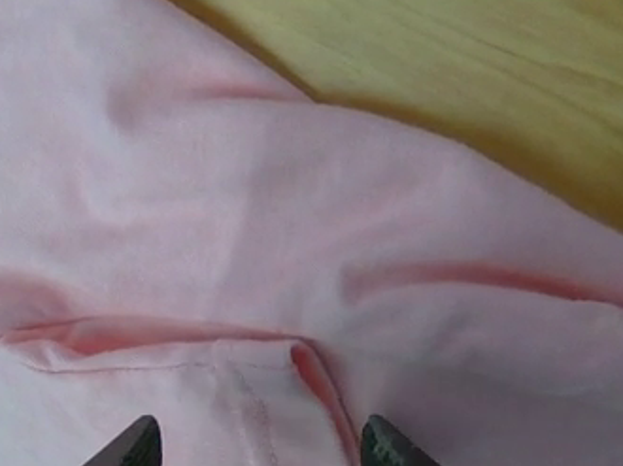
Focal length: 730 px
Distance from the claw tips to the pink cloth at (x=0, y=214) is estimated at 3.6 in.
